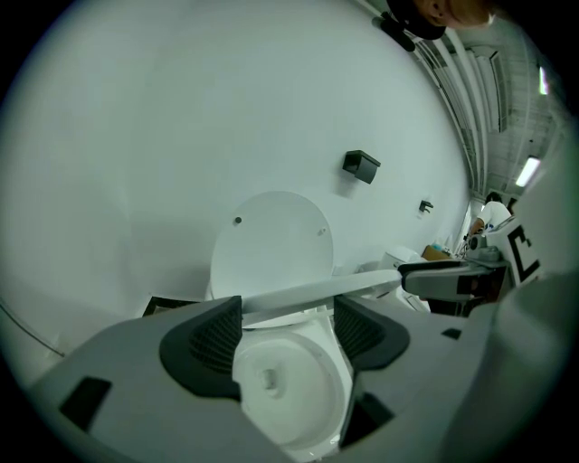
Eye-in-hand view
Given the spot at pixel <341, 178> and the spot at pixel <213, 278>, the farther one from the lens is the spot at pixel <341, 178>.
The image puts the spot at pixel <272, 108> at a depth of 47.3 cm.
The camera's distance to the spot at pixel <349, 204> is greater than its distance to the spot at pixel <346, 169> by 10.4 cm.
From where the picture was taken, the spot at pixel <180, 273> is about 61.8 cm away.
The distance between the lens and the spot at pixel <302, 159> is 60.2 cm.
